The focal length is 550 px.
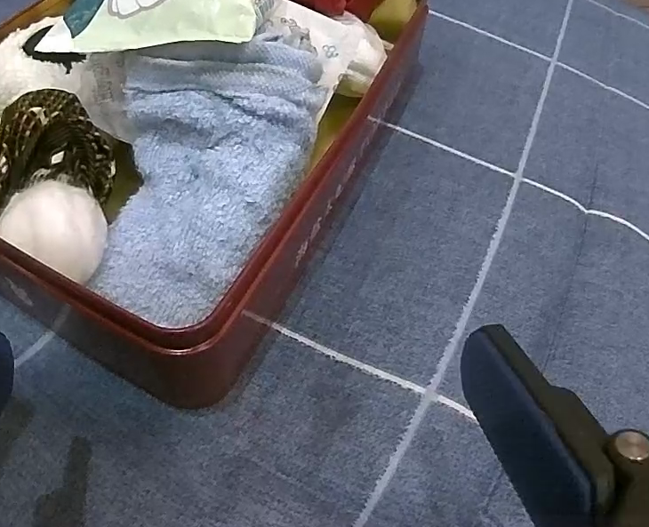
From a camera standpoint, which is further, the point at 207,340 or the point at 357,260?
the point at 357,260

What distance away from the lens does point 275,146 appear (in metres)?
0.172

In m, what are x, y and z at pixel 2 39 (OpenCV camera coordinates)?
(-0.152, -0.103, 0.211)

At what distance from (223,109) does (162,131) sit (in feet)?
0.091

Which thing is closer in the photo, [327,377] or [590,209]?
[327,377]

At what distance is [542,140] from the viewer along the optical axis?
27.2cm

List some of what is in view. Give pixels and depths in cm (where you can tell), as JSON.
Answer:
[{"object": "dark red tin box", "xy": [284, 271]}, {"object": "brown patterned cloth", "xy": [51, 139], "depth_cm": 18.8}, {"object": "blue checked cloth", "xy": [639, 244], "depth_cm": 23.6}, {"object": "white round soft ball", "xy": [54, 233], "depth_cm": 15.6}, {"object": "folded blue towel", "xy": [205, 157], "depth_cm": 17.5}]

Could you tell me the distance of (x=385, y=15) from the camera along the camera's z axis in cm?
26.7

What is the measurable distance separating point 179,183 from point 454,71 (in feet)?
0.635

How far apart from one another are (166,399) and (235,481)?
3.4cm

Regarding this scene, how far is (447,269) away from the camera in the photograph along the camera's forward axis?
214mm

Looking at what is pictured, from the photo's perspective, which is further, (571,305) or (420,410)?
(571,305)

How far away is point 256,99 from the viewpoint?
0.168 m

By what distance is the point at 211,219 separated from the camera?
0.169m

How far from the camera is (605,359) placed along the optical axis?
0.649ft

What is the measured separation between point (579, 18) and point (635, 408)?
0.307 m

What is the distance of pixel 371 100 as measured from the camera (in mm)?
206

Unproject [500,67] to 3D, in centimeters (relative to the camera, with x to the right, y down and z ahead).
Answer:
(11.1, -11.4, 30.8)
